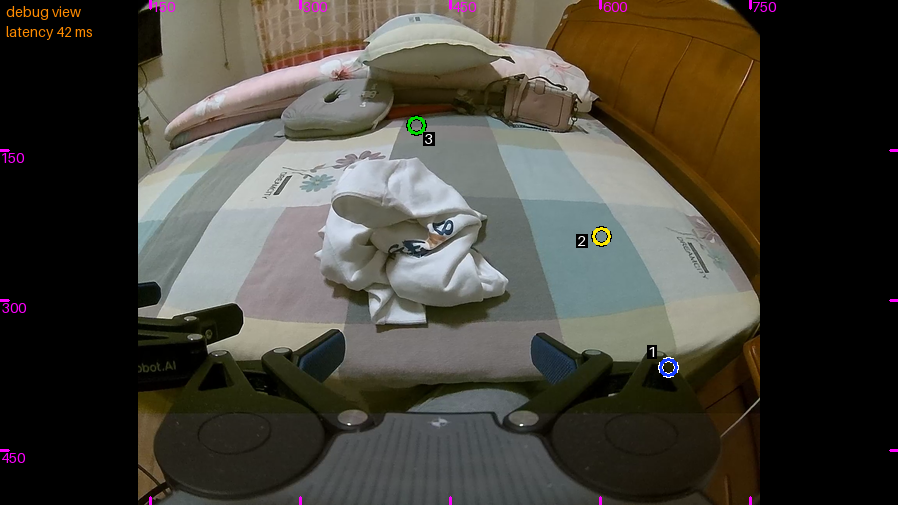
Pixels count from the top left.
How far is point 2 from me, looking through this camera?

About 15.9 inches.

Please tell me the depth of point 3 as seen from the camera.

About 28.5 inches.

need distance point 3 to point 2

About 22.2 inches.

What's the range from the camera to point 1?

About 2.5 inches.

